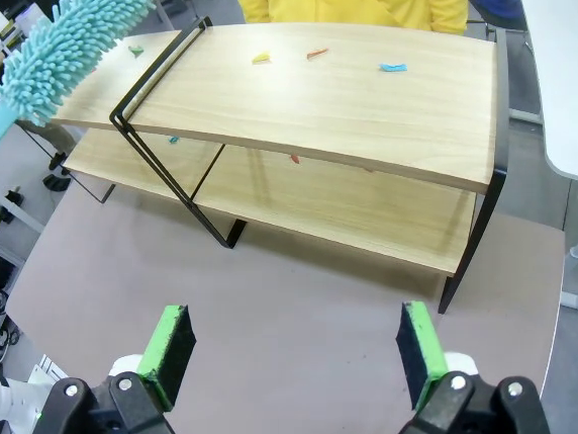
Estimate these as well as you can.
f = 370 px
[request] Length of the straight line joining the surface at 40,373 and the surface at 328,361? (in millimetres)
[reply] 733 mm.
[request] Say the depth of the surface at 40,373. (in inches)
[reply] 28.5 in.
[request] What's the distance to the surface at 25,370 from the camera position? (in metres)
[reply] 1.517 m.
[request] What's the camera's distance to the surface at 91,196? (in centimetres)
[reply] 104.5 cm.
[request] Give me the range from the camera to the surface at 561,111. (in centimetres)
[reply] 64.5 cm.
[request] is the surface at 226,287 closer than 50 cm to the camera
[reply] No.
